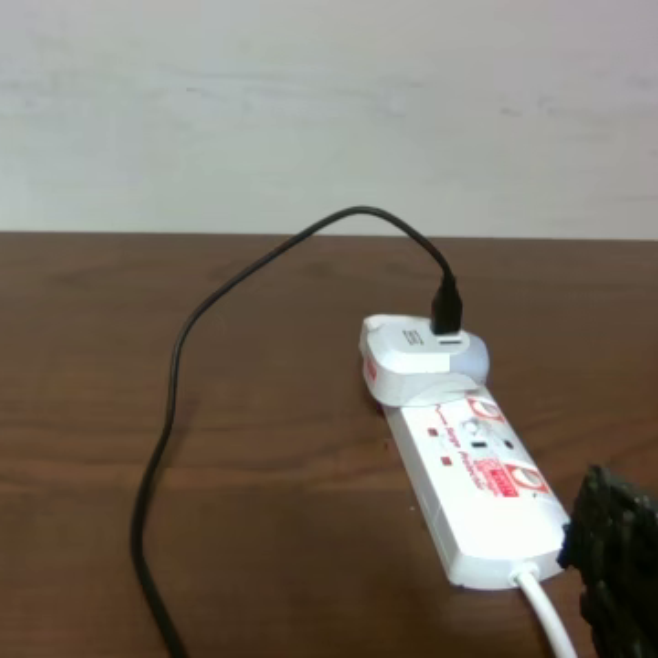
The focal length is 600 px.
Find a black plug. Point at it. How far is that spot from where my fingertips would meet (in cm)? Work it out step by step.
Where the fingertips would meet: at (252, 543), depth ≈ 9.5 cm
Black plug: at (448, 302), depth ≈ 33.8 cm
Forward = object depth - fingertip depth = 33.8 - 9.5 = 24.3 cm
Right of the fingertips ≈ 11.1 cm
Down from the fingertips ≈ -4.8 cm
Total distance = √(forward² + right² + down²) = √(24.3² + 11.1² + (-4.8)²) = 27.1 cm
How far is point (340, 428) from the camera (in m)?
0.36
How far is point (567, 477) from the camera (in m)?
0.33
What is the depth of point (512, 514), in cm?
27.7
